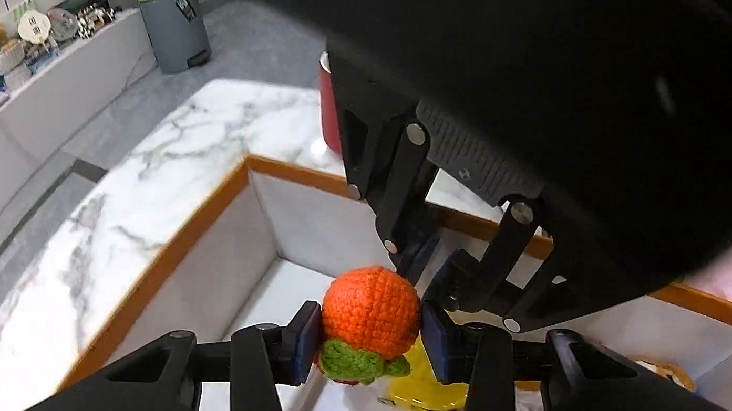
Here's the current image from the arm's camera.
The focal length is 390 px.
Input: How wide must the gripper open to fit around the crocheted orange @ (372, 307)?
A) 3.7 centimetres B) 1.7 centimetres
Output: A
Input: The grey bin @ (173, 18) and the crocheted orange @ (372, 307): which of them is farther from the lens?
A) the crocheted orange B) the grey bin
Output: B
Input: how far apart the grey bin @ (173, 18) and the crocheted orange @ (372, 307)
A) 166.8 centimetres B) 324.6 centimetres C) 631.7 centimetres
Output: A
